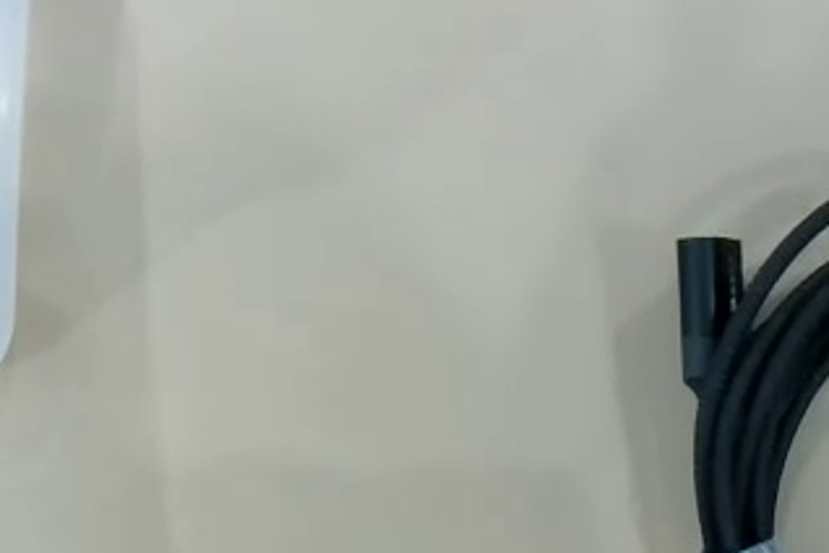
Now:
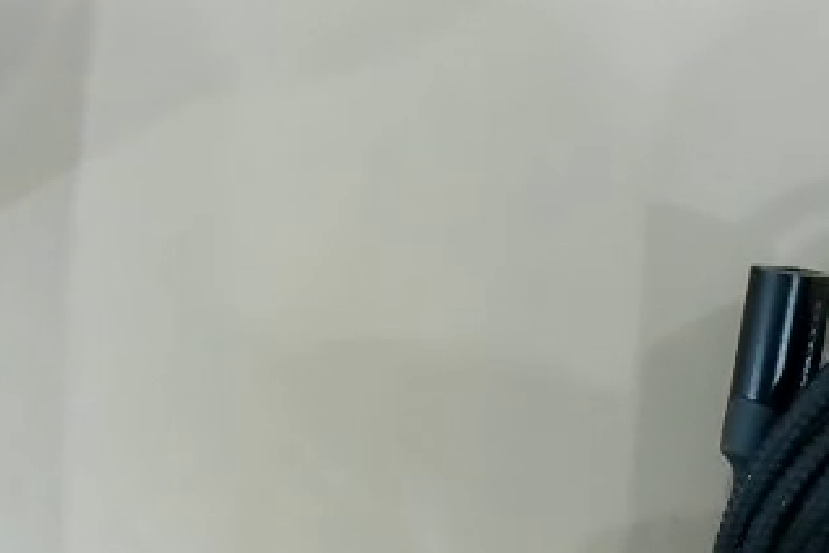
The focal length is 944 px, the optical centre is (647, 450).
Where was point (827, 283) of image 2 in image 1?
[735, 244]
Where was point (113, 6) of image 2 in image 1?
[159, 145]
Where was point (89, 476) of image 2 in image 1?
[189, 517]
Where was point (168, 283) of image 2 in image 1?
[238, 348]
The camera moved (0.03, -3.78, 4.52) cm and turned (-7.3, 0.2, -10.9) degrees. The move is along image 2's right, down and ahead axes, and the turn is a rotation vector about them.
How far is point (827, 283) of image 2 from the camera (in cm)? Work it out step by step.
Same point in image 1: (735, 244)
Lens distortion: small
With the camera's turn undone = (735, 244) rotated by (7.3, -0.2, 10.9) degrees = (785, 136)
Disparity in y = 136 - 283 = -147 px
Pixels from centre = 136 - 450 = -314 px
Depth = (focal length * move down - pixels from centre * move ahead) / disparity = (944 * (-3.78) - (-314) * 4.52) / (-147) = (-3568.32 - (-1419.28)) / (-147) = -2149.04 / (-147) = 14.6 cm
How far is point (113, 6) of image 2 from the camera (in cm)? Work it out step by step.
Same point in image 1: (159, 145)
Lens distortion: too large to triangulate
Depth by eye: about 15.3 cm
